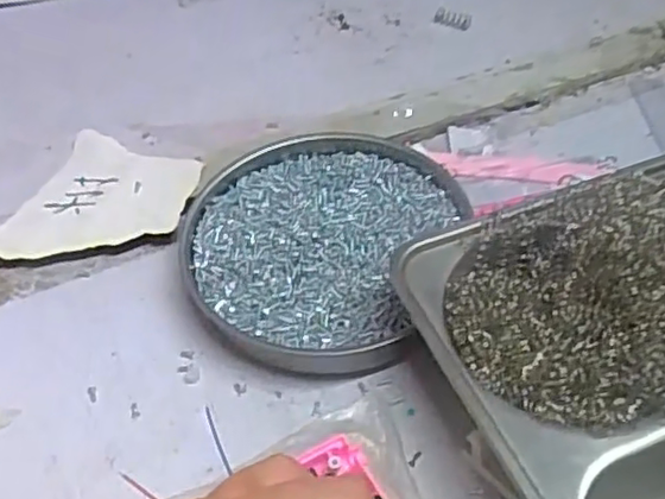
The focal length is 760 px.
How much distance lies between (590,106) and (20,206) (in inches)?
12.93

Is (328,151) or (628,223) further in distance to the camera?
(328,151)

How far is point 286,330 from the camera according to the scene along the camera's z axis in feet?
1.126

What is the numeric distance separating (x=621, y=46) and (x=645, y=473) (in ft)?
0.974

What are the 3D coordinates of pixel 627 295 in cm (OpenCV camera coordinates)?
(11.5, 1.8, 29.5)

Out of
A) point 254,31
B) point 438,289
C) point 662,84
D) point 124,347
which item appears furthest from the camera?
point 254,31

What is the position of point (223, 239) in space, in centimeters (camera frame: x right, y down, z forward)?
(-5.3, -0.5, 37.0)

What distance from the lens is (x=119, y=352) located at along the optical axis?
351 mm

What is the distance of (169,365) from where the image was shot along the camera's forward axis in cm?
34.3

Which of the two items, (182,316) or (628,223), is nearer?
(628,223)

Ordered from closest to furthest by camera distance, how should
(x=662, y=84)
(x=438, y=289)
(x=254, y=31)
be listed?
(x=438, y=289), (x=662, y=84), (x=254, y=31)

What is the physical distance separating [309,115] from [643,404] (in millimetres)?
253

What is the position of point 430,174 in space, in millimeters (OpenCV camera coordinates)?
(50, -39, 387)

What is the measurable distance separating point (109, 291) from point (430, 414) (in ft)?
0.558

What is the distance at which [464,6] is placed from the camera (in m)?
0.501

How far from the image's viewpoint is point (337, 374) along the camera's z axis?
0.331 meters

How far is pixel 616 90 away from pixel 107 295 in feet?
1.031

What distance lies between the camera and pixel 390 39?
0.493 meters

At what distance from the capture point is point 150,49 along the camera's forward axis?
1.689 ft

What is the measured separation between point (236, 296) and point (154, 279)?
0.050 m

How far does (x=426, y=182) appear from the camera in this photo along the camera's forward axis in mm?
384

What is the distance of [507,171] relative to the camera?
1.343 ft
